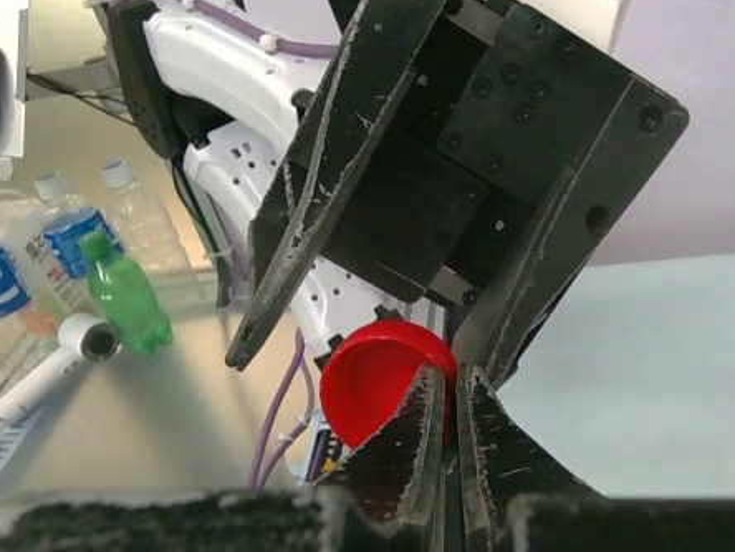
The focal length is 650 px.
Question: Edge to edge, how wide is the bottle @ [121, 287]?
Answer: About 6 cm, judging by the image.

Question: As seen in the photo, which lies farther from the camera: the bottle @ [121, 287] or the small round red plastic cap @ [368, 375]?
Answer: The bottle sits farther back.

